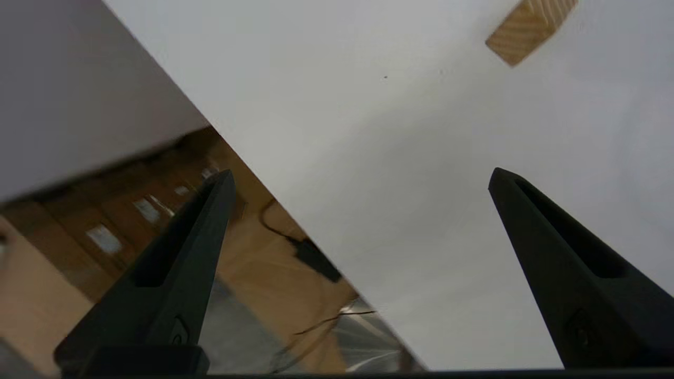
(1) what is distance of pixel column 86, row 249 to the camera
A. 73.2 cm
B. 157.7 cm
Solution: A
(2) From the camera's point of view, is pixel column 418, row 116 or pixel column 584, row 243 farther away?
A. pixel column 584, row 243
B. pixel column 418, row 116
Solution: B
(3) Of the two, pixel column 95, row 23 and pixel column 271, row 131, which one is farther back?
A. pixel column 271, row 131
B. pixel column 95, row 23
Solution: B
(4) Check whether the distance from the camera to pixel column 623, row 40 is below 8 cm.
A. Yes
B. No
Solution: B
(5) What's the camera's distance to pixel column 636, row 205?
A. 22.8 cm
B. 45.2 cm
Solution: A
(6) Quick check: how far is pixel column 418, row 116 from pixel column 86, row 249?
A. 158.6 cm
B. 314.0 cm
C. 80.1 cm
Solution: C
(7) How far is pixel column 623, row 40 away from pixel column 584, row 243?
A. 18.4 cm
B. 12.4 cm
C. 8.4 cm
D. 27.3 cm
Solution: A
